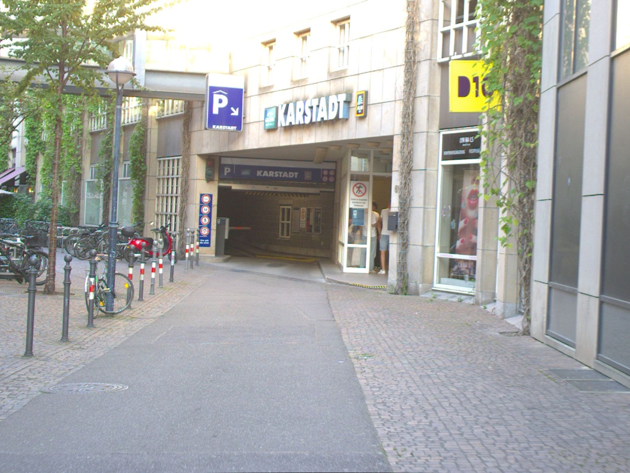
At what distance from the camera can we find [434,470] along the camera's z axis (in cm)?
826

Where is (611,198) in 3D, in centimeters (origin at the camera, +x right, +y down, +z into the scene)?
(298, -38, 1353)

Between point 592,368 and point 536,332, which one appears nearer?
point 592,368

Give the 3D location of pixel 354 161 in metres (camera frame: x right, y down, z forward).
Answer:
(1.15, -2.14, 38.65)

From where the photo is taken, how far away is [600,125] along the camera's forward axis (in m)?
14.1

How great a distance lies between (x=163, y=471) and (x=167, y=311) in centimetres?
1444

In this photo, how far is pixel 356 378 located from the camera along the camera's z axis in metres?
12.9

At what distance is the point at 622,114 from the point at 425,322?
7223 mm

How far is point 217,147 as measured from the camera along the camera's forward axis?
132ft

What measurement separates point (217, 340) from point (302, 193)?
84.2ft

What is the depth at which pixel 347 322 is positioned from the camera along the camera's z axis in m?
19.5

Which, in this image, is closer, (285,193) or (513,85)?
(513,85)

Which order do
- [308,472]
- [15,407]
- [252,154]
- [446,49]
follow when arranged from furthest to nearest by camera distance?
[252,154]
[446,49]
[15,407]
[308,472]

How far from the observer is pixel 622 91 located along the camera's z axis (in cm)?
1326

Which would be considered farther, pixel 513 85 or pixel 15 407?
pixel 513 85

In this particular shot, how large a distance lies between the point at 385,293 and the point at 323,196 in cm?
1896

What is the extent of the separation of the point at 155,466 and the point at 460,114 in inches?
747

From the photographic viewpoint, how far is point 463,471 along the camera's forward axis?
822 cm

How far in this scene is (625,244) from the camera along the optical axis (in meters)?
13.0

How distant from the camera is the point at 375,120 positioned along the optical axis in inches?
1165

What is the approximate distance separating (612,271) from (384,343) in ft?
12.8

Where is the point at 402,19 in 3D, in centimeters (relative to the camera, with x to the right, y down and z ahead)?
(184, -454, 2848)

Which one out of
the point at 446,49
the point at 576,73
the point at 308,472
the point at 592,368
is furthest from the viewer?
the point at 446,49
